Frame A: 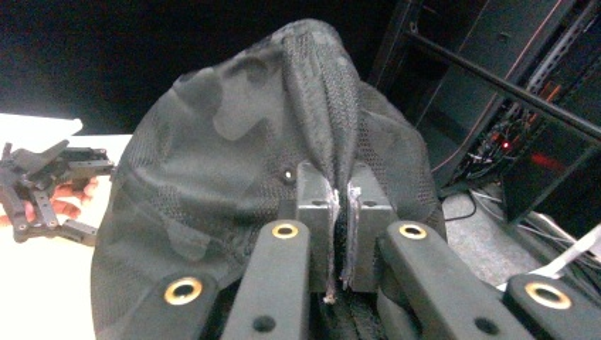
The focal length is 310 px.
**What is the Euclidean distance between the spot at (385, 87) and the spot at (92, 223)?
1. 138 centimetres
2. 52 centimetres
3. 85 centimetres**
1. 138 centimetres

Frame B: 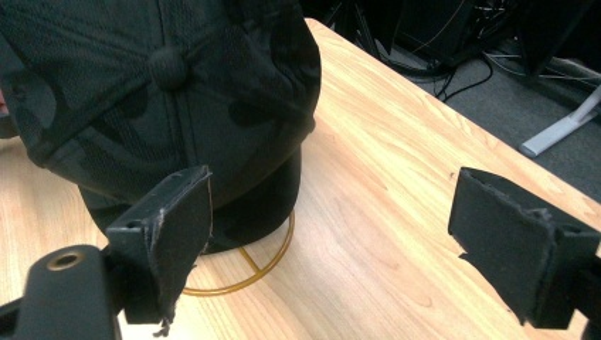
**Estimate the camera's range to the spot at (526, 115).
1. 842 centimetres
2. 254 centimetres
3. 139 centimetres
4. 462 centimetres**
3. 139 centimetres

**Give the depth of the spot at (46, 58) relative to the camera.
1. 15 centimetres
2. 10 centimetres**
1. 15 centimetres

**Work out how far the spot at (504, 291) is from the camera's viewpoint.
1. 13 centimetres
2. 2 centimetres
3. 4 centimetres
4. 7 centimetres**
4. 7 centimetres

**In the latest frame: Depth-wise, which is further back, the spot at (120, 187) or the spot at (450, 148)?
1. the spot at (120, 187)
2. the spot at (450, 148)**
2. the spot at (450, 148)

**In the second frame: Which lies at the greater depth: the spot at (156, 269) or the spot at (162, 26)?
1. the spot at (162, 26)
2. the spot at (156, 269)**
1. the spot at (162, 26)

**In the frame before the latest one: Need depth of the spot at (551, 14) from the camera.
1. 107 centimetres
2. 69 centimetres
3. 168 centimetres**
1. 107 centimetres

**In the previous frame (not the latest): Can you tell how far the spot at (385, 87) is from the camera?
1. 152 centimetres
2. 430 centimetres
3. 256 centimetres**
1. 152 centimetres

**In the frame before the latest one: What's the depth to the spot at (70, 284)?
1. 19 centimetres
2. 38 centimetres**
2. 38 centimetres

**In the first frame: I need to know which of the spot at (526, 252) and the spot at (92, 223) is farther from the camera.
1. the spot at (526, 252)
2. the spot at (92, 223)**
1. the spot at (526, 252)

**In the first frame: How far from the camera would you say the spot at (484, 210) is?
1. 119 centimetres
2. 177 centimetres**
2. 177 centimetres

